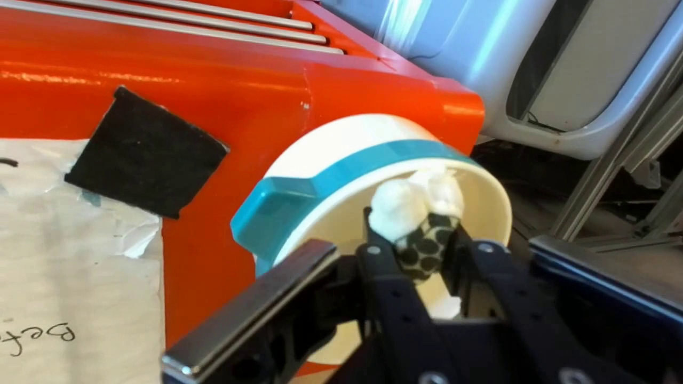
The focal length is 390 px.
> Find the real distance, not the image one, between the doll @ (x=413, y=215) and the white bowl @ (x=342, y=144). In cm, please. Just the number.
4.6
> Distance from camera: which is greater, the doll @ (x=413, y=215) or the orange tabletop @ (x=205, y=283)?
orange tabletop
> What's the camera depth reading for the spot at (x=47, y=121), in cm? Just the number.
15.3
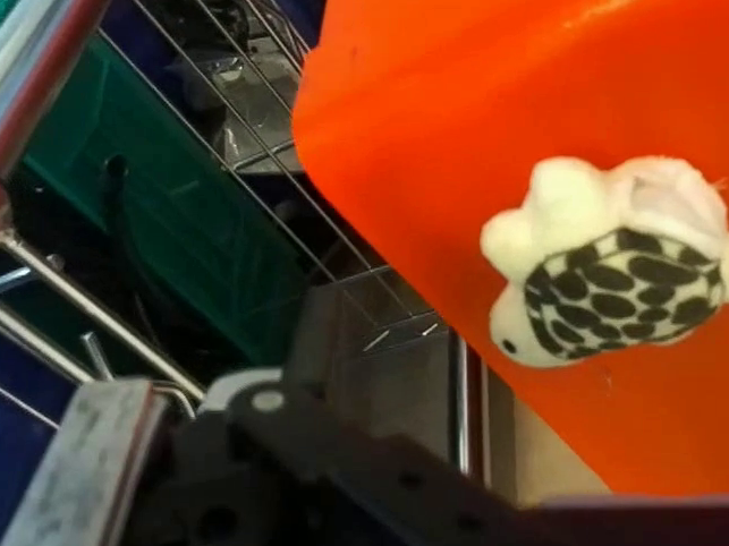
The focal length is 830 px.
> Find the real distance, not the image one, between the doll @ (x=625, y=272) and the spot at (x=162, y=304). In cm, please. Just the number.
27.3
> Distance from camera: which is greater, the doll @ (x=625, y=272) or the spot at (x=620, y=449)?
spot at (x=620, y=449)
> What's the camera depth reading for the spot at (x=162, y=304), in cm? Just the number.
40.7
